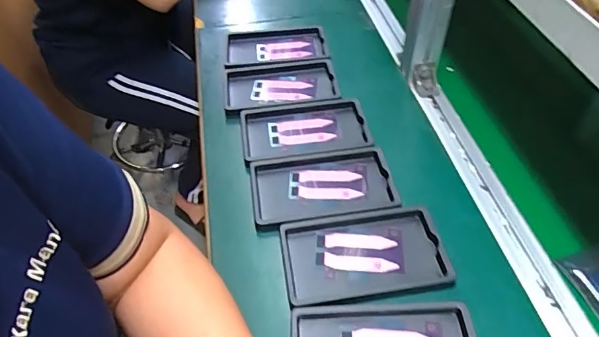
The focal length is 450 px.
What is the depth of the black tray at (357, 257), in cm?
45.0
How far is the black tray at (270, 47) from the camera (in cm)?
70.1
